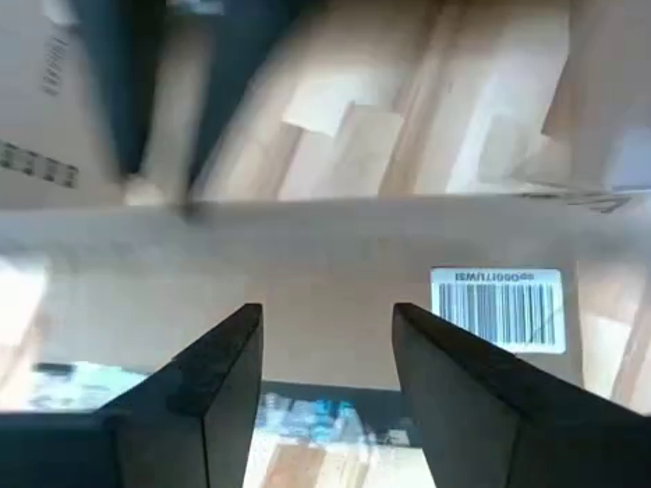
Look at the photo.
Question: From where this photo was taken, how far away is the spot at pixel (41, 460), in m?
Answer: 0.033 m

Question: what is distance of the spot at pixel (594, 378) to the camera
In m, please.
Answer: 0.288 m

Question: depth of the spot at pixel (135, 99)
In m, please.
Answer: 0.112 m

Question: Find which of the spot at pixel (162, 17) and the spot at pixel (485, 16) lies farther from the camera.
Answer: the spot at pixel (485, 16)

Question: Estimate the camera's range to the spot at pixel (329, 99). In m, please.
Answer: 0.347 m

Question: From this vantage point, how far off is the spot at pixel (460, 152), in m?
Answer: 0.327 m

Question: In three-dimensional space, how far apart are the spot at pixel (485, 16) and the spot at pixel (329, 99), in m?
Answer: 0.132 m

